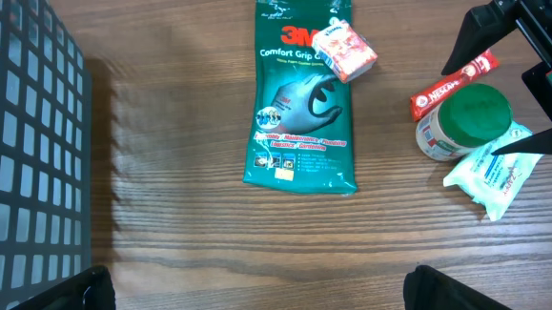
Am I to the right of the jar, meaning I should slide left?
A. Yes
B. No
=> B
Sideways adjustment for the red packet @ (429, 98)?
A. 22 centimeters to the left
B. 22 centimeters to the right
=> B
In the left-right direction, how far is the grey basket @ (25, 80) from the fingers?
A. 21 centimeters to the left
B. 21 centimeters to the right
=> A
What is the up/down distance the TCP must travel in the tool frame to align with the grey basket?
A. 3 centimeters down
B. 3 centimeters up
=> B
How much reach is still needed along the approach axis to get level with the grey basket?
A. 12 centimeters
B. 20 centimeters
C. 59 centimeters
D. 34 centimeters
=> B
